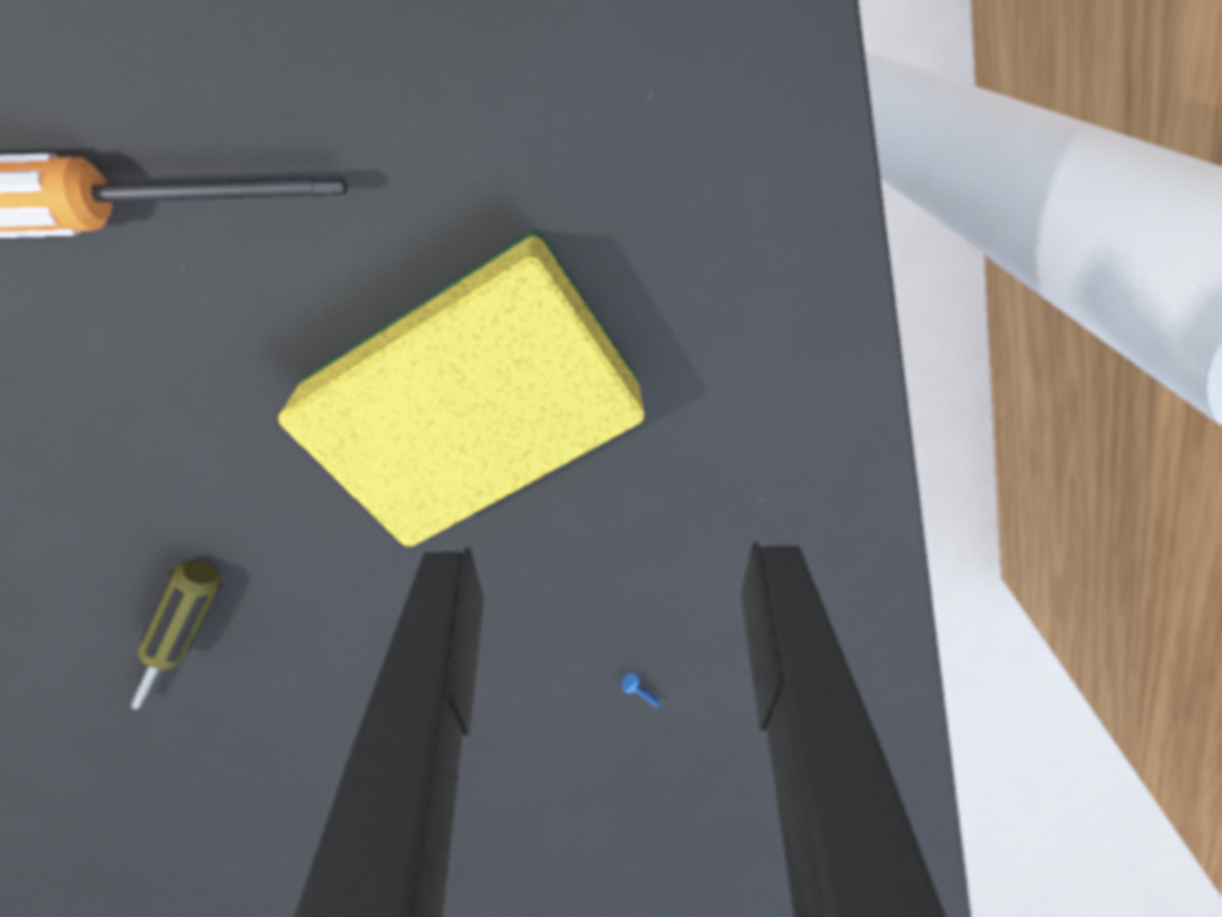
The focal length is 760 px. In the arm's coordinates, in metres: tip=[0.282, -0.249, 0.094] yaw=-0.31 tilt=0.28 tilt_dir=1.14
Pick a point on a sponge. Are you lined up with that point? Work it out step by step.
Sponge: at (468, 394)
Spot straight below the gripper: (590, 259)
Gap right in the image ≈ -0.045 m
Gap up in the image ≈ -0.039 m
Image right, in the arm's axes = (cos(yaw), sin(yaw)) = (cos(-0.31), sin(-0.31)) = (0.952, -0.305)
Image up, in the arm's axes = (-sin(yaw), cos(yaw)) = (0.305, 0.952)
Move = gap right · image right + gap up · image up = -0.045 · (0.952, -0.305) + (-0.039) · (0.305, 0.952) = (-0.055, -0.023) m
Target = tip + move = (0.282, -0.249) + (-0.055, -0.023) = (0.227, -0.272) m
Distance to move = √((-0.055)² + (-0.023)²) = 0.060 m
Lined up (within 0.02 m)? 0.060 ≥ 0.02, so no
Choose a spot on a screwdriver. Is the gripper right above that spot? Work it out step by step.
Screwdriver: at (88, 195)
Spot straight below the gripper: (590, 259)
Gap right in the image ≈ -0.161 m
Gap up in the image ≈ 0.030 m
Image right, in the arm's axes = (cos(yaw), sin(yaw)) = (cos(-0.31), sin(-0.31)) = (0.952, -0.305)
Image up, in the arm's axes = (-sin(yaw), cos(yaw)) = (0.305, 0.952)
Move = gap right · image right + gap up · image up = -0.161 · (0.952, -0.305) + 0.030 · (0.305, 0.952) = (-0.144, 0.078) m
Target = tip + move = (0.282, -0.249) + (-0.144, 0.078) = (0.138, -0.171) m
Distance to move = √((-0.144)² + 0.078²) = 0.164 m
Lined up (within 0.02 m)? 0.164 ≥ 0.02, so no
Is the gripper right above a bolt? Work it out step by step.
Bolt: at (638, 688)
Spot straight below the gripper: (590, 259)
Gap right in the image ≈ 0.020 m
Gap up in the image ≈ -0.233 m
Image right, in the arm's axes = (cos(yaw), sin(yaw)) = (cos(-0.31), sin(-0.31)) = (0.952, -0.305)
Image up, in the arm's axes = (-sin(yaw), cos(yaw)) = (0.305, 0.952)
Move = gap right · image right + gap up · image up = 0.020 · (0.952, -0.305) + (-0.233) · (0.305, 0.952) = (-0.052, -0.228) m
Target = tip + move = (0.282, -0.249) + (-0.052, -0.228) = (0.230, -0.477) m
Distance to move = √((-0.052)² + (-0.228)²) = 0.234 m
Lined up (within 0.02 m)? 0.234 ≥ 0.02, so no
